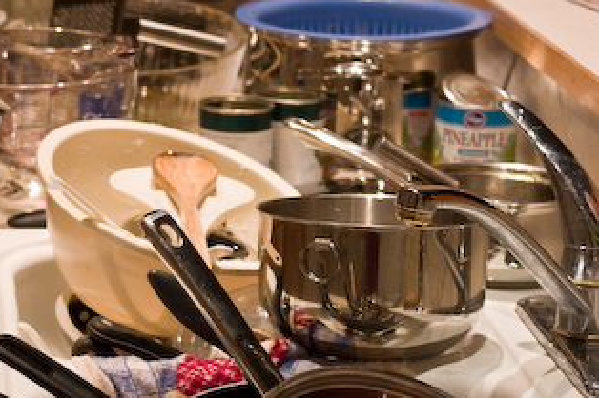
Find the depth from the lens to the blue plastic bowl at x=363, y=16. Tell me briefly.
Estimated at 1.91 m.

